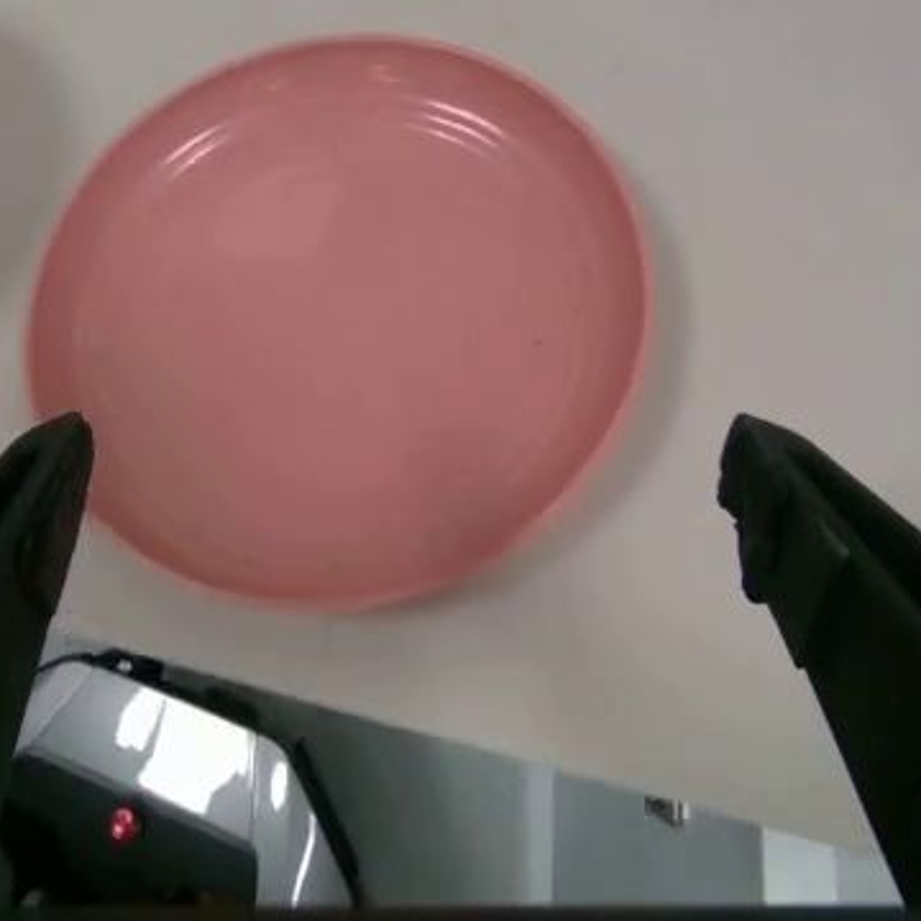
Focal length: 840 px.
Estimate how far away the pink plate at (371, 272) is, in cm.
24.4
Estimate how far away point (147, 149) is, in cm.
26.6
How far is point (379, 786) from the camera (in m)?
0.930
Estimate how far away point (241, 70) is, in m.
0.267
